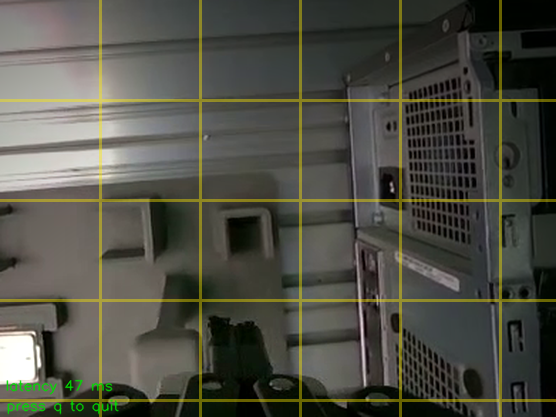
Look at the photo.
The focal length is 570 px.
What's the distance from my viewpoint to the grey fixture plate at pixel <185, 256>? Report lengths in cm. ~36.3 centimetres
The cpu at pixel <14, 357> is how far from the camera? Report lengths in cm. ~33.9 centimetres
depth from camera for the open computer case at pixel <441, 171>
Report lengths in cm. ~27.7 centimetres
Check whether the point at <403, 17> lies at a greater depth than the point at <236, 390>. yes
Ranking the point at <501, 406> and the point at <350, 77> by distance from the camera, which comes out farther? the point at <350, 77>
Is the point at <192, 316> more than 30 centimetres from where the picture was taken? yes
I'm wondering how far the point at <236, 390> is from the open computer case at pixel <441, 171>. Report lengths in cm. ~19.1 centimetres
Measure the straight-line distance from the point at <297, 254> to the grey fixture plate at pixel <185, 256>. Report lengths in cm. ~7.4 centimetres
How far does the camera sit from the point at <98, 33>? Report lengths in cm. ~34.9 centimetres
